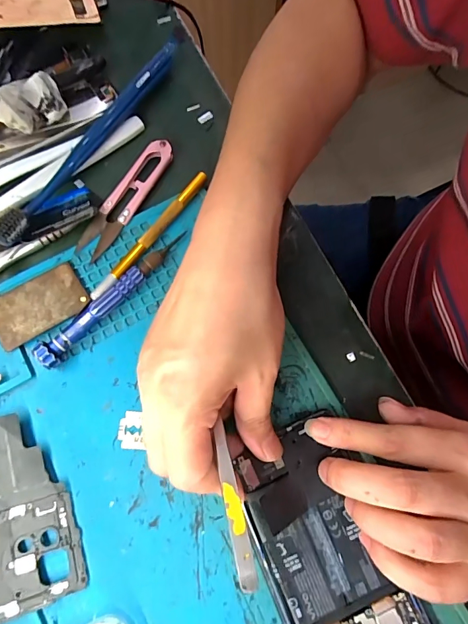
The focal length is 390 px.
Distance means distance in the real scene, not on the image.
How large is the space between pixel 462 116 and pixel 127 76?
35.53 inches

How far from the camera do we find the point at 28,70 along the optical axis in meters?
0.32

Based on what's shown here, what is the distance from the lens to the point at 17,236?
0.26 metres

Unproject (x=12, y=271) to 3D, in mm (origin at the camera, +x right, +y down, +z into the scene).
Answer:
(-151, -28, 269)

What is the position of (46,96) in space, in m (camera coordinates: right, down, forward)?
(-0.135, -0.155, 0.285)

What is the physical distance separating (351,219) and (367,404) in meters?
0.35

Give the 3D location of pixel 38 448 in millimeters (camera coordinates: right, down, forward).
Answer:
(-118, 83, 239)

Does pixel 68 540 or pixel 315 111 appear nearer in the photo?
pixel 68 540

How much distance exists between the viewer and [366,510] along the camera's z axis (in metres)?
0.21

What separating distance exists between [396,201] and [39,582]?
22.16 inches

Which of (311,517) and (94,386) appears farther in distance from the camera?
(94,386)

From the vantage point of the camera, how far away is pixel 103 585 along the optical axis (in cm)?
22.4

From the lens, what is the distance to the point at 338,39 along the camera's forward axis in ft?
0.84

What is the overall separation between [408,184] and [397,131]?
148mm

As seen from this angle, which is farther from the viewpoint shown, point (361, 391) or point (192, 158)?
point (192, 158)

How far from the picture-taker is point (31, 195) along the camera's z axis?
277 mm

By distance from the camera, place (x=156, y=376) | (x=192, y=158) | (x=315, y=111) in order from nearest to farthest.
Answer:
(x=156, y=376), (x=315, y=111), (x=192, y=158)

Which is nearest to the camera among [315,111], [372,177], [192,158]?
[315,111]

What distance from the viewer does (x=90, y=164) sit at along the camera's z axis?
0.29 meters

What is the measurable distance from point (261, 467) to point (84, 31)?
0.35m

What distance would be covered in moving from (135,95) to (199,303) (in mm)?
195

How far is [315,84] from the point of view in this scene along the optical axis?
9.71 inches

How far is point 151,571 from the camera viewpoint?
227mm
